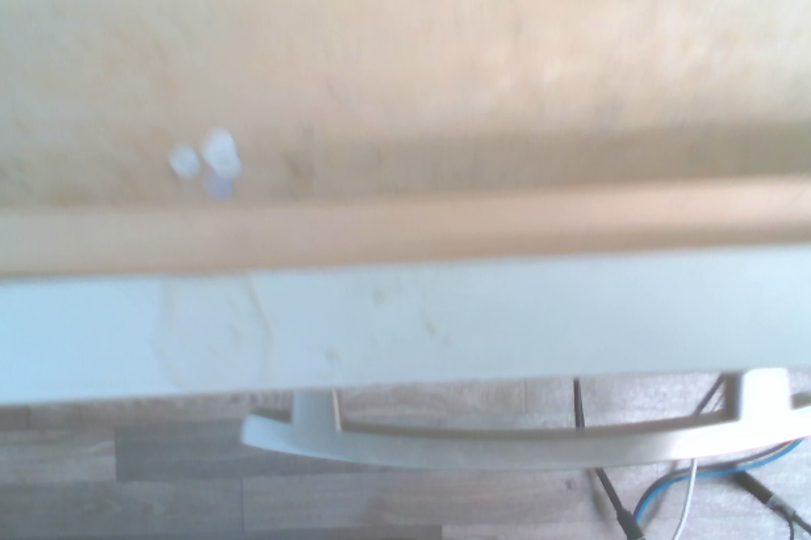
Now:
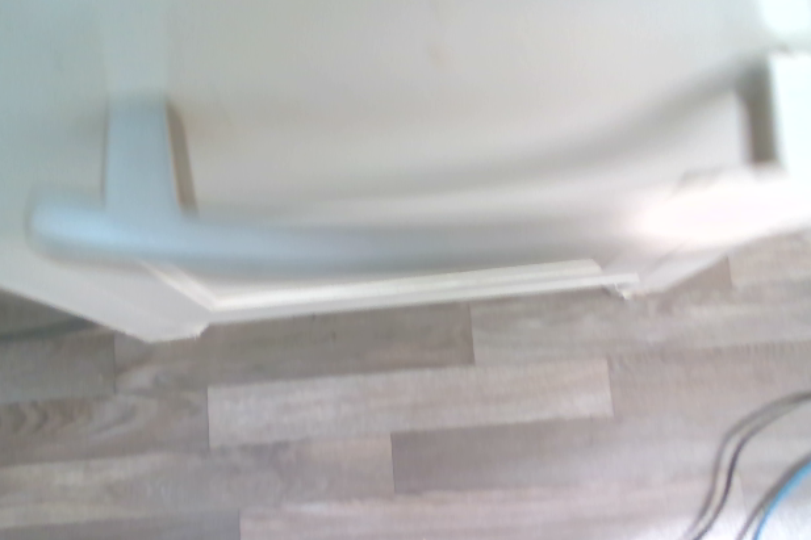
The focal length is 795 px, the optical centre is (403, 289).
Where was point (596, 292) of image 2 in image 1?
out of view
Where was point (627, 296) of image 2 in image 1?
out of view
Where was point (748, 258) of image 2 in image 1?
out of view
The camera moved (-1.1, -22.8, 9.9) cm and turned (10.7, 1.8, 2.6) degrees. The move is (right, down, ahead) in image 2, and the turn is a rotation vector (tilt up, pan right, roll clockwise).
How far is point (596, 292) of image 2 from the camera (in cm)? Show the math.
Same point in image 1: out of view, so can't triangulate
Depth by eye: about 94.7 cm
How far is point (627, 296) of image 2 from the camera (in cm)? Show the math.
Same point in image 1: out of view, so can't triangulate
Depth by eye: about 94.5 cm
